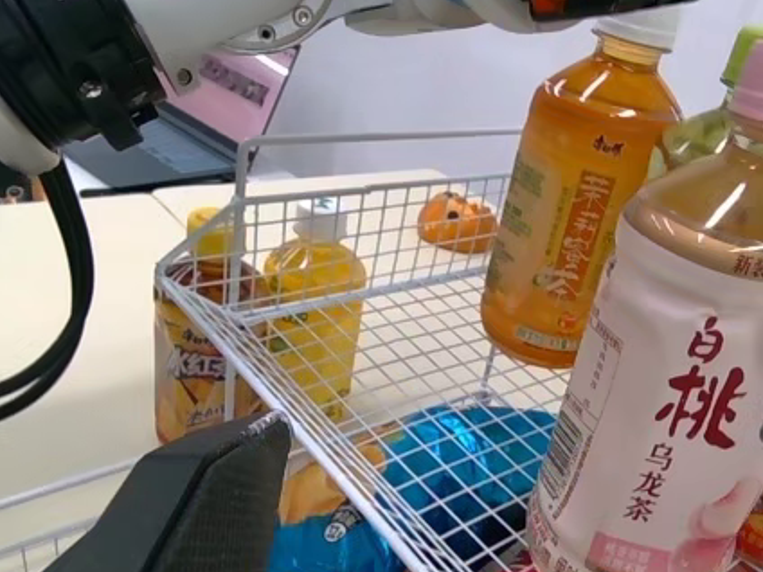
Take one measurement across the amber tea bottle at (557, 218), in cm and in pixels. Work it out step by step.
Physical size ≈ 14.0 cm
Endpoints: (501, 347), (634, 42)
Size in pixels = sqrt((634 - 501)^2 + (347 - 42)^2) = 333 px
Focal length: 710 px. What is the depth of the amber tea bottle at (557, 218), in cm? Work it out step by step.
Depth = focal length * physical size / size in pixels = 710 * 14.0 / 333 = 29.8 cm
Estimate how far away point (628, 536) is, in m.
0.202
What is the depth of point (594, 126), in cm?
27.5
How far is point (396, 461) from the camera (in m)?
0.322
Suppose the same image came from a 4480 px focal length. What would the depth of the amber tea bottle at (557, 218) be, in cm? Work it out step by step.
Depth = focal length * physical size / size in pixels = 4480 * 14.0 / 333 = 188.3 cm
